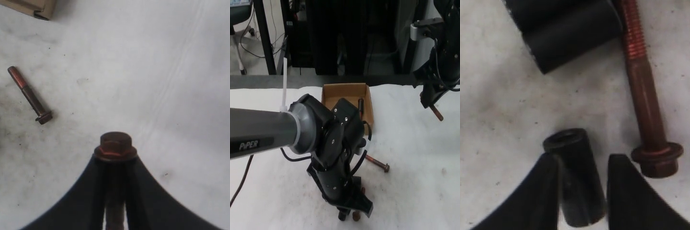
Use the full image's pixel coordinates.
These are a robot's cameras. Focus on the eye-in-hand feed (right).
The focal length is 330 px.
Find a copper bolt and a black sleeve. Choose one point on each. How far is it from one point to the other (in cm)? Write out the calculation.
Copper bolt: at (644, 91), depth ≈ 12.7 cm
Black sleeve: at (576, 181), depth ≈ 12.0 cm
Offset across the image ≈ 4.2 cm
Depth offset = 12.7 - 12.0 = 0.7 cm
Straight-line distance = √(offset across the image² + depth offset²) = √(4.2² + 0.7²) = 4.3 cm
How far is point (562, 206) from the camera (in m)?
0.124
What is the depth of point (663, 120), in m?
0.140
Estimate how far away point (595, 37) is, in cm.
11.6
